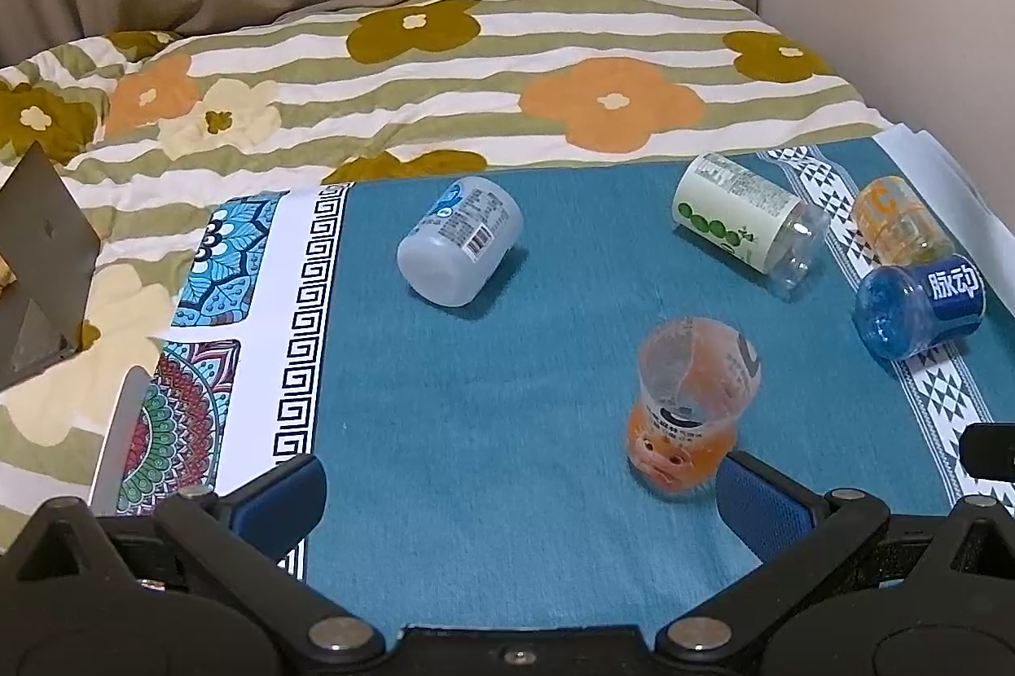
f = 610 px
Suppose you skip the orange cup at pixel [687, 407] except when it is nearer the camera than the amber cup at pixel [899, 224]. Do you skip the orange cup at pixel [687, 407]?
no
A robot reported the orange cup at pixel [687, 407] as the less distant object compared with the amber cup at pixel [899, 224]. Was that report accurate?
yes
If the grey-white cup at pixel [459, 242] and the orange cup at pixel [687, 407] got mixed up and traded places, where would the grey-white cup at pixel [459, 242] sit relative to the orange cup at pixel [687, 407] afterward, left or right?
right
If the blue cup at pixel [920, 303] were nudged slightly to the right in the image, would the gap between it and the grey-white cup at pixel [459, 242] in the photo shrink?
no
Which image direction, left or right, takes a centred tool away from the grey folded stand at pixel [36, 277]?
right
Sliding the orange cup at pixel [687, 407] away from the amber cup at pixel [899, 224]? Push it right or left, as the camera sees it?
left
